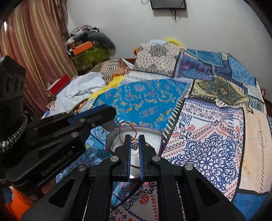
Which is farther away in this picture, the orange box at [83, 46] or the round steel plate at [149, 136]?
The orange box is farther.
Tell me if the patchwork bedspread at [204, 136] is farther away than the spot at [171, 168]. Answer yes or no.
Yes
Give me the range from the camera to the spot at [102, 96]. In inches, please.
It's roughly 11.6 inches from the lens.
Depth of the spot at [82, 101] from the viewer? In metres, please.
About 0.593 metres from the camera.
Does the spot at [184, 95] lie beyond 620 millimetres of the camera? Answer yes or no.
No
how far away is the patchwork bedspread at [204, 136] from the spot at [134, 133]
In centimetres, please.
Best guess: 13.6 centimetres.
